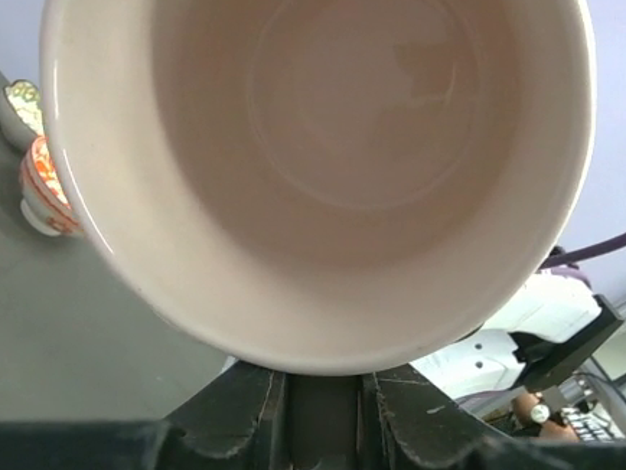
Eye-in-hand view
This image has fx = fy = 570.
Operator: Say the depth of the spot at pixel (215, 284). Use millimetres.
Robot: Looks like 110 mm.
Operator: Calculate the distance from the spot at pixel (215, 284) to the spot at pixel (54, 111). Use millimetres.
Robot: Somewhere around 42 mm.
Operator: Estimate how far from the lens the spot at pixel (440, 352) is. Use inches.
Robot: 20.5 in from the camera.
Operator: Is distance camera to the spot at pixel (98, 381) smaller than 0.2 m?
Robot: Nope.
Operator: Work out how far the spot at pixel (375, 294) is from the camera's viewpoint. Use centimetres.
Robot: Estimated at 11.4 cm.
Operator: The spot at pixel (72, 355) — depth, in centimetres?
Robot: Approximately 49.3 cm.
